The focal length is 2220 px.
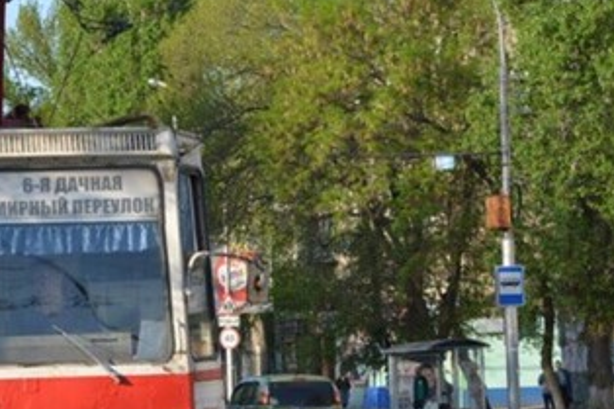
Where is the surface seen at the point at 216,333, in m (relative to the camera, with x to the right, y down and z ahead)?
(-0.50, 0.71, 12.24)

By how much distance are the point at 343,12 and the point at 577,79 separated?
7225 mm

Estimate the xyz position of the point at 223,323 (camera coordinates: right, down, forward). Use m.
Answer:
(-1.29, 1.85, 34.34)

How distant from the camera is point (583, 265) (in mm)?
51659

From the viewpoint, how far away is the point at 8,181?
1185 cm

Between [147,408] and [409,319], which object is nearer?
[147,408]

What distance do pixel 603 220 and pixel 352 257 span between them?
8.61 metres

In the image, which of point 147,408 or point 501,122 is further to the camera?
point 501,122

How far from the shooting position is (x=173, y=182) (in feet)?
39.5

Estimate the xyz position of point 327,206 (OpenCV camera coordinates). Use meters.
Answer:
(0.51, 0.05, 55.76)

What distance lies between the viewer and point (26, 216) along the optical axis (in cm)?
1181

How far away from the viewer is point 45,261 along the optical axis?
38.6ft

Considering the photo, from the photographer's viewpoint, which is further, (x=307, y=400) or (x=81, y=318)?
(x=307, y=400)

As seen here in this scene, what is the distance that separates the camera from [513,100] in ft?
171

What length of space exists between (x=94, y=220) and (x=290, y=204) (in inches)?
1790

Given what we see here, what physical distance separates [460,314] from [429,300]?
35.4 inches

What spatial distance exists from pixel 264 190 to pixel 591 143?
10.5 meters

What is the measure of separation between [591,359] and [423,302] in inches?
207

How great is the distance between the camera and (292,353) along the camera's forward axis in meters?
67.4

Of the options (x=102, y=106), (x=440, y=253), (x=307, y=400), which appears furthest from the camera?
(x=102, y=106)

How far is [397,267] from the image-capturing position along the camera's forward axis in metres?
57.5

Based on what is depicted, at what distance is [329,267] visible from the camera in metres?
59.5

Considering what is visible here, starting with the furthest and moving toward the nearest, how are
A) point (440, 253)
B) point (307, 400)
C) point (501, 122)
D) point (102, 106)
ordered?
point (102, 106), point (440, 253), point (501, 122), point (307, 400)
